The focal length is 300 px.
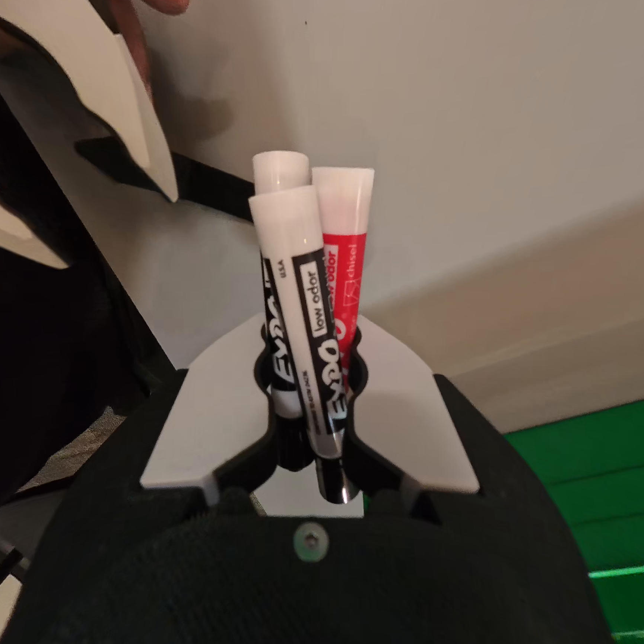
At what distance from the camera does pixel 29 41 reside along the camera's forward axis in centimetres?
10.1

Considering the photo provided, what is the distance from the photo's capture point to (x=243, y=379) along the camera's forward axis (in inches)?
3.52

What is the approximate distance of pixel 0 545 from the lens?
1.369m

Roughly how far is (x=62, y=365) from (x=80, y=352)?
0.059 ft

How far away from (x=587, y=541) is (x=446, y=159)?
20.9 cm

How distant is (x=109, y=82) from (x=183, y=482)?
0.451 feet

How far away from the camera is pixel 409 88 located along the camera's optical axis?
0.520ft

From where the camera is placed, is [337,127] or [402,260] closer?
[337,127]

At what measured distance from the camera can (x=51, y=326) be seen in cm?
22.9

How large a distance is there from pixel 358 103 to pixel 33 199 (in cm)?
23.1

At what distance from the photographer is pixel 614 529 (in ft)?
0.494

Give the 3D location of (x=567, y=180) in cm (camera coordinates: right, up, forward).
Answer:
(13.1, 7.5, 17.0)

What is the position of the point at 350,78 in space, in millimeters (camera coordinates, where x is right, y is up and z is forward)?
(14, 122, 158)

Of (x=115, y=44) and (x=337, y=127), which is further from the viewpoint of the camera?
(x=337, y=127)

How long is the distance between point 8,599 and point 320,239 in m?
2.605

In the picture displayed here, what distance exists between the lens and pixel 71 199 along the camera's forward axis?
187 mm

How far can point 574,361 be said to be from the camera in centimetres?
21.0

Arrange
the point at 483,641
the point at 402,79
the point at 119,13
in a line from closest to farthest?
the point at 483,641, the point at 119,13, the point at 402,79

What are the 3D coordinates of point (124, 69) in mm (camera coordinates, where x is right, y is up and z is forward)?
(-72, 90, 110)

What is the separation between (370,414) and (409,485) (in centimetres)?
2.0

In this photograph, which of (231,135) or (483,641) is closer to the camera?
(483,641)

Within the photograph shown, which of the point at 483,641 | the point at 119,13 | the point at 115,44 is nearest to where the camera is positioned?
the point at 483,641

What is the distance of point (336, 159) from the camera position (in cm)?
17.2
